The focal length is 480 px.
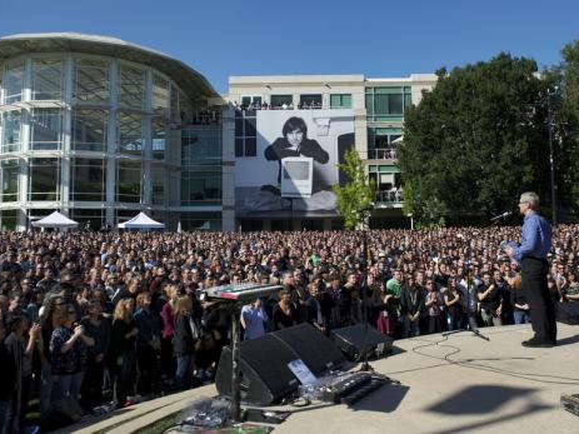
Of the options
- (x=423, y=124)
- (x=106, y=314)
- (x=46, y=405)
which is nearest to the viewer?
(x=46, y=405)

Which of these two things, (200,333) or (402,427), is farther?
(200,333)

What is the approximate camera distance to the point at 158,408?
17.6 feet

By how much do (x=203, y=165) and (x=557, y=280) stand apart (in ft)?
129

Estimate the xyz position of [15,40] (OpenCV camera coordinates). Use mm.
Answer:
(-20736, -13416, 38133)

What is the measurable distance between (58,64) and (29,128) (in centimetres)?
568

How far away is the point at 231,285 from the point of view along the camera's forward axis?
4.34 meters

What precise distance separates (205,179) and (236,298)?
44.5m

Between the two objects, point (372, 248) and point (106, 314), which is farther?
point (372, 248)

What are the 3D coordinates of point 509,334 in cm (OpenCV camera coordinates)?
(351, 188, 739)

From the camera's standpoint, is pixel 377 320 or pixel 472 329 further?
pixel 377 320

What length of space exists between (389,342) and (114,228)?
35917mm

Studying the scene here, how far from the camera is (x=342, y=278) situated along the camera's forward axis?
11.9 metres

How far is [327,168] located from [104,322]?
3978 cm

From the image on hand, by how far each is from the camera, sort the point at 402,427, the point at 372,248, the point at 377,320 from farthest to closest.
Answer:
the point at 372,248 → the point at 377,320 → the point at 402,427

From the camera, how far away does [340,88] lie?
5144 centimetres

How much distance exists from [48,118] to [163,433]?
40919 millimetres

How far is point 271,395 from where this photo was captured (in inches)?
179

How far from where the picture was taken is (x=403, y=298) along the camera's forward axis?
11.0m

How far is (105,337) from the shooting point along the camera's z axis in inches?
303

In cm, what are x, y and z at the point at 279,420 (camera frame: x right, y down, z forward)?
(-8, 178, 421)

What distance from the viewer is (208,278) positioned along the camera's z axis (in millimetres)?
11766

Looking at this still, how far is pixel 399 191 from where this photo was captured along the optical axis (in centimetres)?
4559
